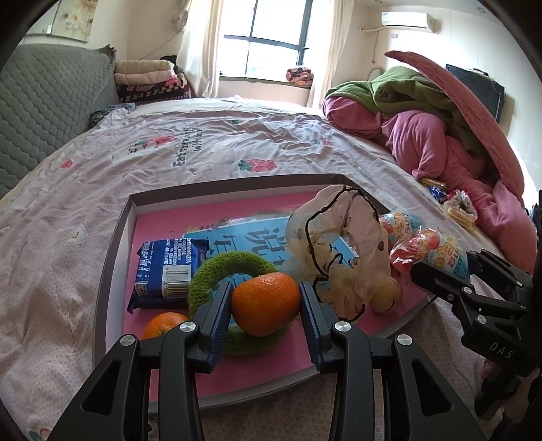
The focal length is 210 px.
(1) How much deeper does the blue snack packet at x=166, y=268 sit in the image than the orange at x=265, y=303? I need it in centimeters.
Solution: 4.3cm
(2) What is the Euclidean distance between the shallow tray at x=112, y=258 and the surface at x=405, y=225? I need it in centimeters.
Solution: 26.7cm
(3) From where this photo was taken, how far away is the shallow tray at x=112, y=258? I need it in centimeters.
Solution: 14.3cm
